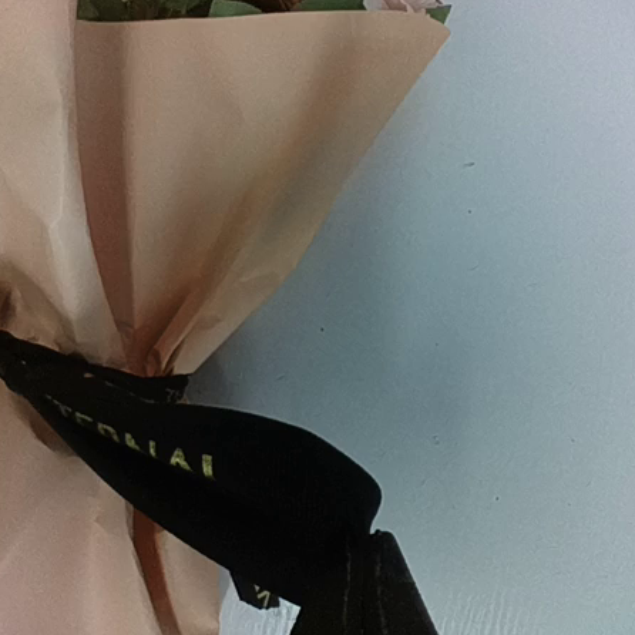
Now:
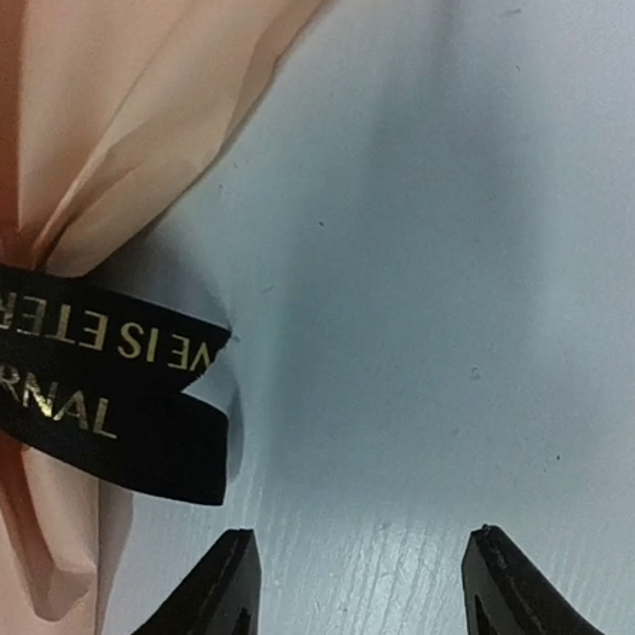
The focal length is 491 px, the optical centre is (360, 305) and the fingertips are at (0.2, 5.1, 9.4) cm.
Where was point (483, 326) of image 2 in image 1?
[436, 406]
